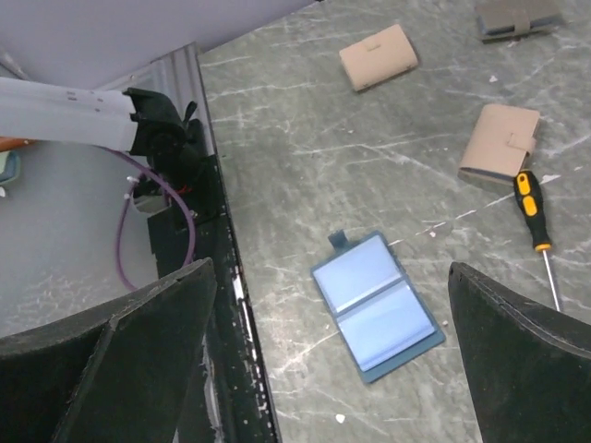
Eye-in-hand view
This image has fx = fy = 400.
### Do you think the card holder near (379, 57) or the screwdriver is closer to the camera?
the screwdriver

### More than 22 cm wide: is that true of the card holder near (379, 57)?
no

